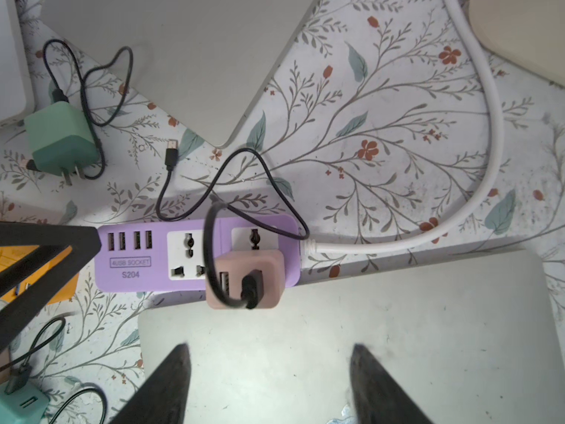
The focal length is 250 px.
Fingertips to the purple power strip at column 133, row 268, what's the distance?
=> About 14.4 centimetres
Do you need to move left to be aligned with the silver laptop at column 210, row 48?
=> Yes
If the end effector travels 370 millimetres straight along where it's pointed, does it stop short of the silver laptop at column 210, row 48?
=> No
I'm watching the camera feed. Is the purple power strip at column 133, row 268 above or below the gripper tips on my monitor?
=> Above
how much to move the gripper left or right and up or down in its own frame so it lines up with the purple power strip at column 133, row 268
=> 10.7 centimetres to the left and 3.0 centimetres down
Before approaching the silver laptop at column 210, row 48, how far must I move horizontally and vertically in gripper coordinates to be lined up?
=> 5.2 centimetres to the left and 11.3 centimetres up
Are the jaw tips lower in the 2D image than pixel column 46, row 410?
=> No
